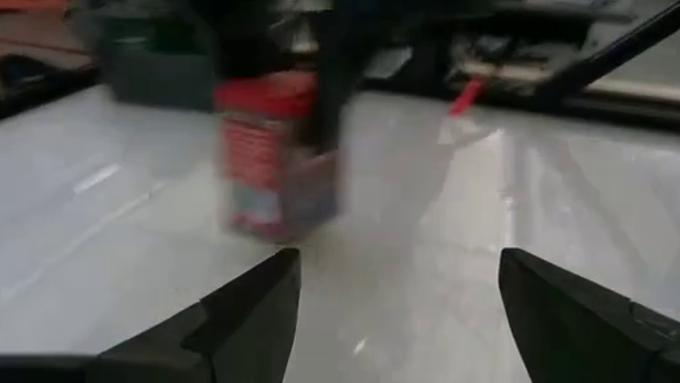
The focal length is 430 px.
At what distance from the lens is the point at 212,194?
0.311 meters

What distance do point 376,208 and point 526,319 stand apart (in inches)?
8.33

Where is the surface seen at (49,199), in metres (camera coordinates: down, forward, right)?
(0.005, 0.302, -0.200)

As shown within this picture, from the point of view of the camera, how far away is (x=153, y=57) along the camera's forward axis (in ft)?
1.342

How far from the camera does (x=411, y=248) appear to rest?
0.866 ft

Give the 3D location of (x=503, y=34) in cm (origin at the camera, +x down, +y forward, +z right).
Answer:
(-28.1, 74.5, 29.3)

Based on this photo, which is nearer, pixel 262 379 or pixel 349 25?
pixel 262 379

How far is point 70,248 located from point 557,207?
32.5 cm

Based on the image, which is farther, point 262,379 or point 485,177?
point 485,177

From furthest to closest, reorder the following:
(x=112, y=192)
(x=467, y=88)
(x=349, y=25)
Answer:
1. (x=467, y=88)
2. (x=112, y=192)
3. (x=349, y=25)

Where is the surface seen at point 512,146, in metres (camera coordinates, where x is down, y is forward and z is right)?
(-0.042, 0.390, 0.162)

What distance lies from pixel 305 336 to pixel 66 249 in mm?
158

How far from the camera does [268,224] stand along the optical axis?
0.228m

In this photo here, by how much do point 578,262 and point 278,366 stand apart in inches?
9.05

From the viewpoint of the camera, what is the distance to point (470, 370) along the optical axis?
0.629 ft

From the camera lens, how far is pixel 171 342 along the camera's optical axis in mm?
62

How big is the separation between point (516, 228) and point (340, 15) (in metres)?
0.190

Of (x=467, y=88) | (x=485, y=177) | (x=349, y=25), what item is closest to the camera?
(x=349, y=25)

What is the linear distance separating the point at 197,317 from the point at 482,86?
45.7 centimetres

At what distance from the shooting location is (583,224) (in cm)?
29.0

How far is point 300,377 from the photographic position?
188 millimetres

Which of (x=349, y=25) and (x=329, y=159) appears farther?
(x=329, y=159)

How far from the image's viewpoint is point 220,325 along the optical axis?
0.067 m
